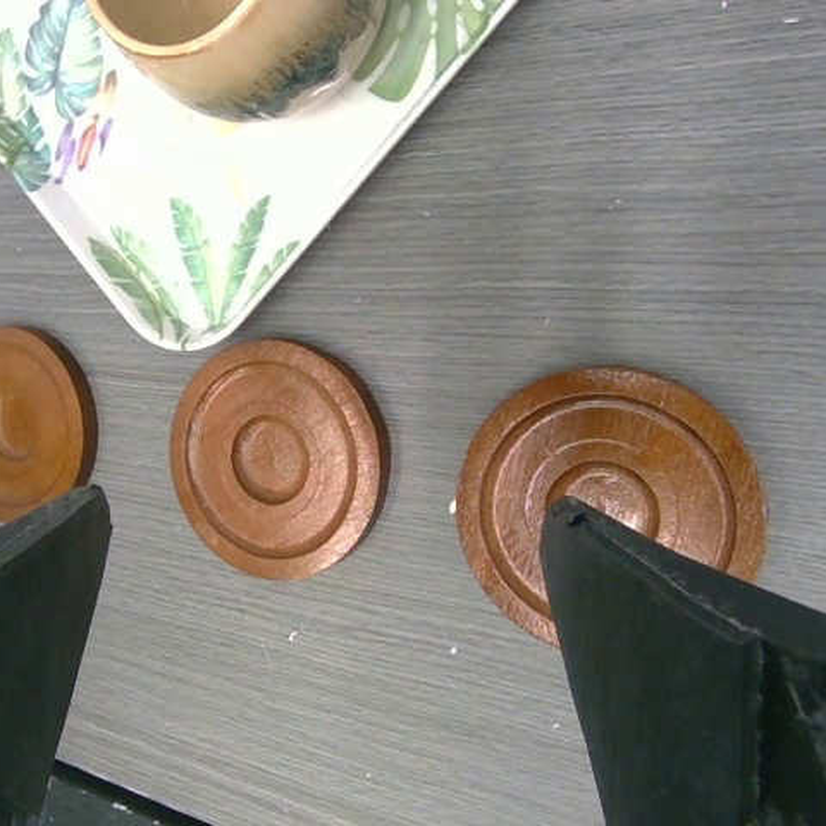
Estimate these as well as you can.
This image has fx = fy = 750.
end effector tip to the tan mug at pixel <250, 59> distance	163 mm
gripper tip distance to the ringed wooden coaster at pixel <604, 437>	160 mm
